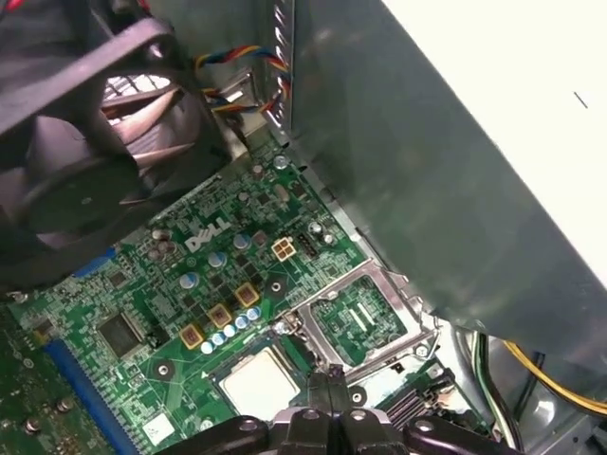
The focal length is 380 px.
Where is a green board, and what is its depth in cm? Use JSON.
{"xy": [262, 199], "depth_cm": 21.3}
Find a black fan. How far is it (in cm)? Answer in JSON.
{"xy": [82, 179], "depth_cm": 10.3}
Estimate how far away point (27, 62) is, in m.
0.071
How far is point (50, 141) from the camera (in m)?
0.096
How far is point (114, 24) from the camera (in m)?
0.076
